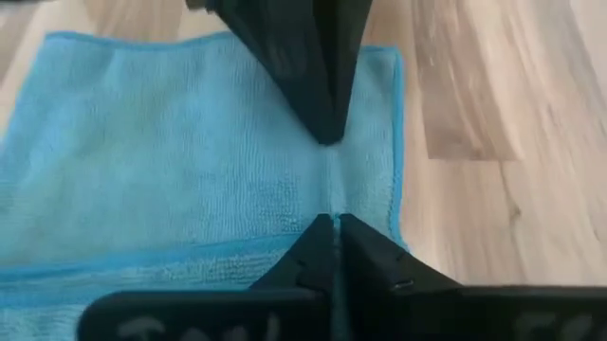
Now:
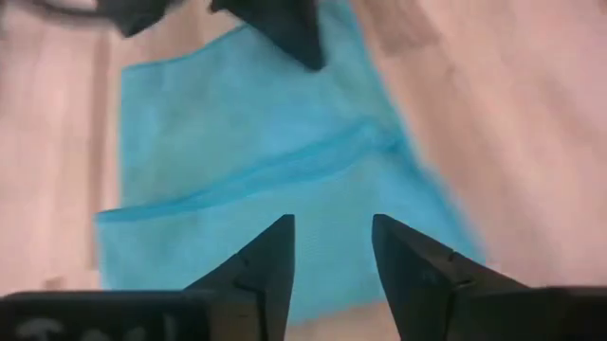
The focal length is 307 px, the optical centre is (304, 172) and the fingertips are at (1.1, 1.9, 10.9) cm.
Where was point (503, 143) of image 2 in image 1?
out of view
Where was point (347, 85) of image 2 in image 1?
[361, 182]
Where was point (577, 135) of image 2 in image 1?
out of view
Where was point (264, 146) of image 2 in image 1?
[210, 224]
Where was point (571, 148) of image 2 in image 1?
out of view
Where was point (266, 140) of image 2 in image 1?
[216, 218]
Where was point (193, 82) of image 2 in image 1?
[145, 91]
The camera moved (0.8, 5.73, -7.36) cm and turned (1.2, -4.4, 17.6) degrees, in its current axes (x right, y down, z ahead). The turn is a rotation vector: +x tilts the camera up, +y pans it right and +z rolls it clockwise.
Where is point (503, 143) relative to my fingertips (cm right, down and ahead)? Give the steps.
Same point in image 1: out of view, so can't triangulate
Estimated depth ≈ 17.6 cm
Right of the camera = (x - centre x) × depth / focal length = (503 - 304) × 17.6 / 307 = 11.4 cm
Down from the camera = (y - centre y) × depth / focal length = (143 - 172) × 17.6 / 307 = -1.7 cm
From the fingertips = (right, down, depth) - fingertips = (11.4, -1.7, 17.6) - (1.1, 1.9, 10.9) = (10.3, -3.6, 6.7) cm
Would closing now pinch that exact spot? no
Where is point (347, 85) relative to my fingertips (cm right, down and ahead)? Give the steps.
Same point in image 1: (361, 182)
Lens distortion: small
With the camera's turn undone = (361, 182) rotated by (-1.2, 4.4, -17.6) degrees = (387, 167)
Disparity in y = 167 - 85 = 82 px
Pixels from centre = 167 - 172 = -5 px
Depth = (focal length × move down - pixels from centre × move ahead) / disparity = (307 × 5.73 - (-5) × (-7.36)) / 82 = (1759.11 - 36.8) / 82 = 1722.31 / 82 = 21.0 cm
Right of the camera = (x - centre x) × depth / focal length = (347 - 304) × 21.0 / 307 = 2.9 cm
Down from the camera = (y - centre y) × depth / focal length = (85 - 172) × 21.0 / 307 = -6.0 cm
From the fingertips = (right, down, depth) - fingertips = (2.9, -6.0, 21.0) - (1.1, 1.9, 10.9) = (1.8, -7.9, 10.1) cm
Would closing now pinch that exact spot? no
